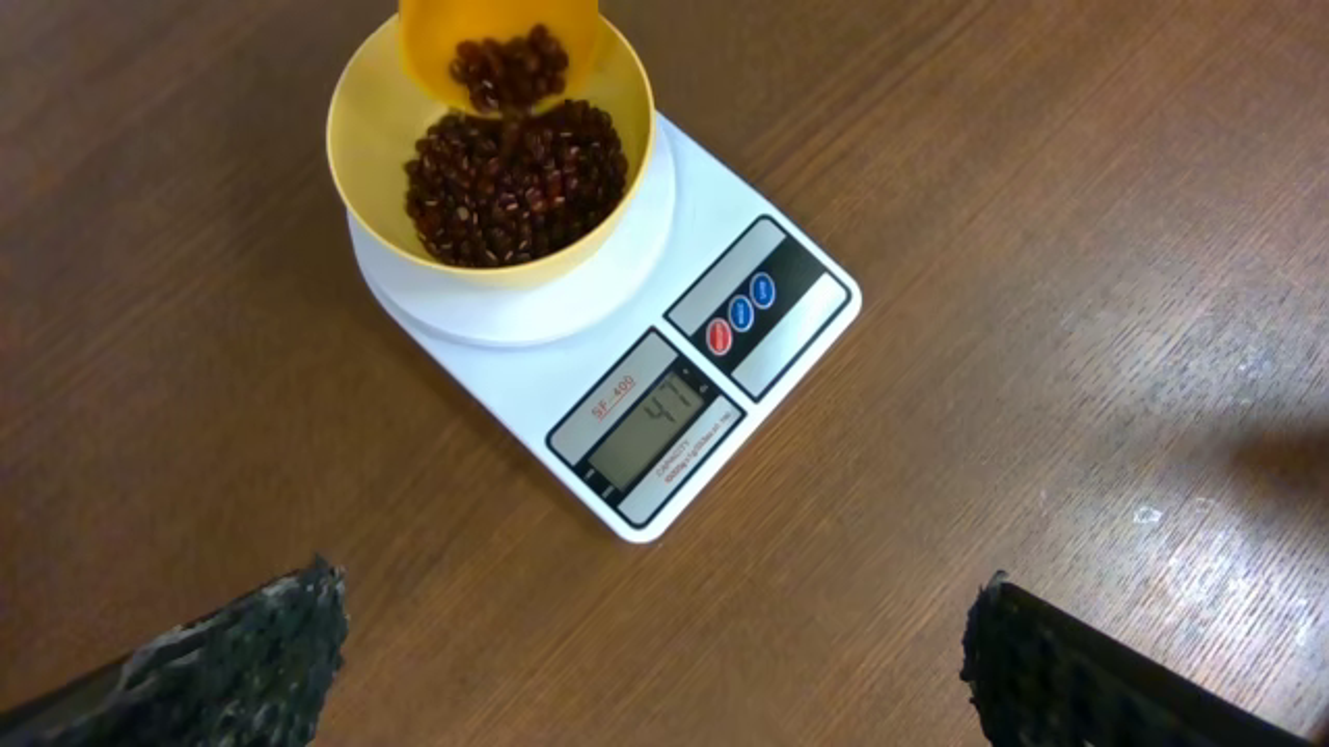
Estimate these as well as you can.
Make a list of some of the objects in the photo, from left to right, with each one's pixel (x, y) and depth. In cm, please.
yellow bowl: [376, 117]; 26.4 cm
white digital kitchen scale: [634, 374]; 28.7 cm

